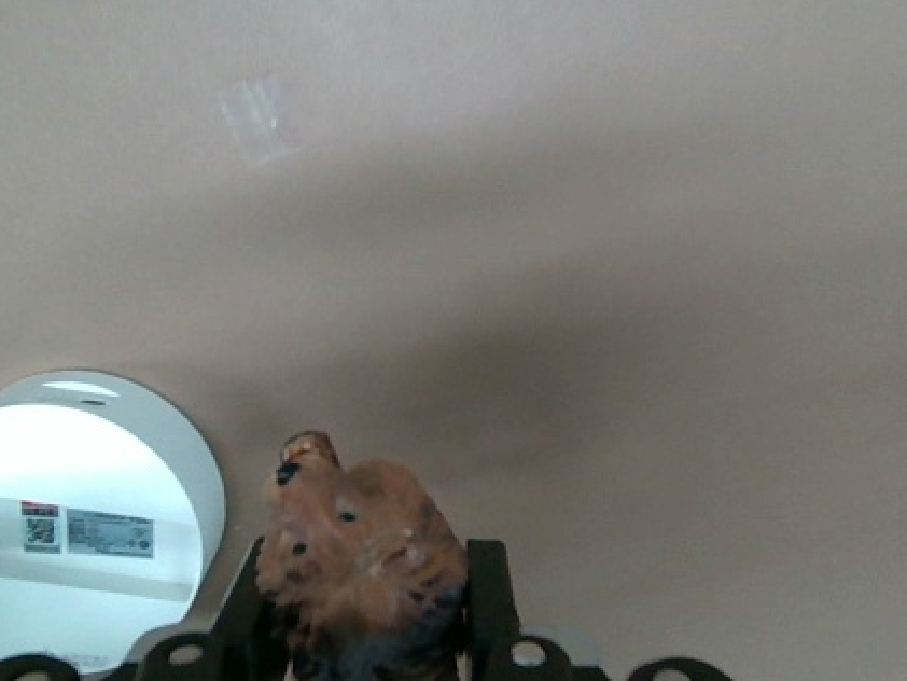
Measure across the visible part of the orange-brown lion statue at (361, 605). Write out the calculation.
True span ≈ 3.1 cm
Opposite edges: (272, 605), (464, 605)
Span in the image = 464 − 272 = 192 px
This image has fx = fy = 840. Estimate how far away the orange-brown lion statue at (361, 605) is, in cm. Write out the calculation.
Distance from the camera = focal length × true span ÷ span in the image = 840 × 3.1 ÷ 192 = 13.6 cm
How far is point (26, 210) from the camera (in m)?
0.323
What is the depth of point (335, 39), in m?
0.309
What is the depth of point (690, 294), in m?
0.332
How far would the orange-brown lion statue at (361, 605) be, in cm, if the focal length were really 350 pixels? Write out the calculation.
Distance from the camera = focal length × true span ÷ span in the image = 350 × 3.1 ÷ 192 = 5.7 cm
